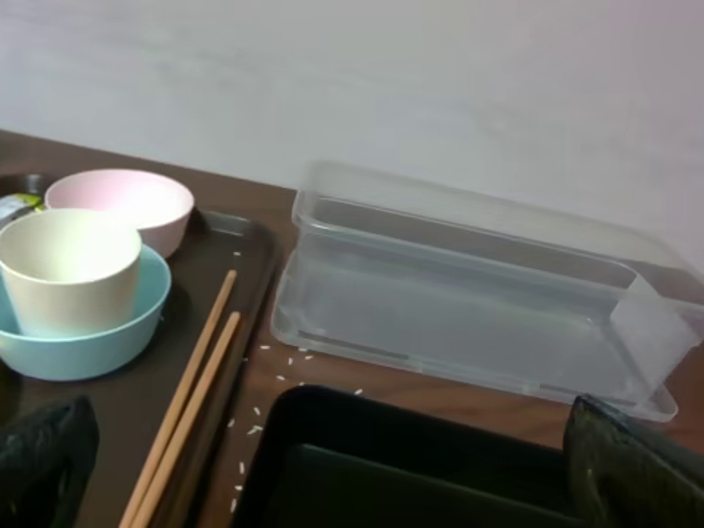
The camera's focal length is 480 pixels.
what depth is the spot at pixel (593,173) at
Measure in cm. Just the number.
59.2
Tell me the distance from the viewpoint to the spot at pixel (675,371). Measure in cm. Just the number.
44.5
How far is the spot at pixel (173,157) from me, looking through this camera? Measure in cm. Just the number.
60.0
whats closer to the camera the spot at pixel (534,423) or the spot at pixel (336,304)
spot at pixel (534,423)
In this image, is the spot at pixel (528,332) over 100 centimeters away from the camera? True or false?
False.
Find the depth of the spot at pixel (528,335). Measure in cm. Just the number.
41.4
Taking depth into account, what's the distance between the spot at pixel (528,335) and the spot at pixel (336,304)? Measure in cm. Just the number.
16.6
